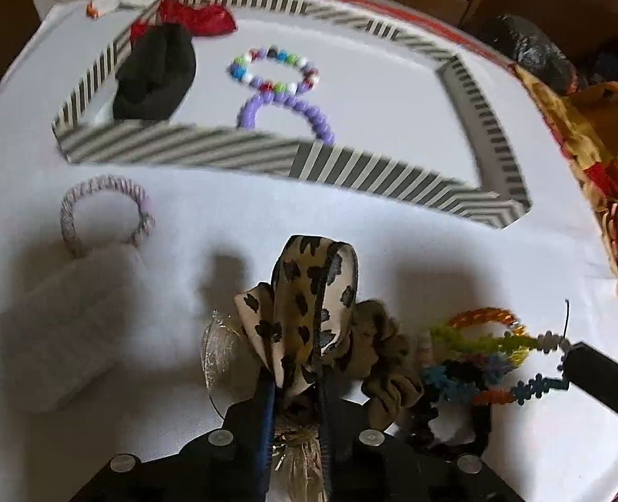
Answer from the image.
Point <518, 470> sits 15 centimetres from the camera.
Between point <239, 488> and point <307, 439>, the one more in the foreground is point <239, 488>.
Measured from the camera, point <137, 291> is 12 centimetres away.
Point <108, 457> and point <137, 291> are 8 centimetres apart.
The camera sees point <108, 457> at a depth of 10 centimetres.
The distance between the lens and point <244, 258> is 16 centimetres.
